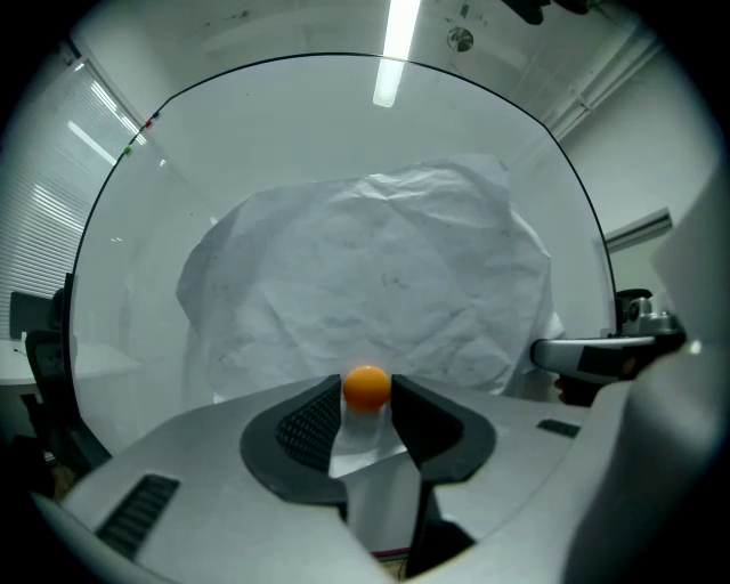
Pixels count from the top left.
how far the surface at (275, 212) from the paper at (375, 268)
8.4 cm.
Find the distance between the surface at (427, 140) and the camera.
14.7 cm.
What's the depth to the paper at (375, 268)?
11.4 cm.
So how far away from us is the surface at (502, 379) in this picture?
10.5 cm.
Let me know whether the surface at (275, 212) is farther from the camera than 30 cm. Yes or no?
No.
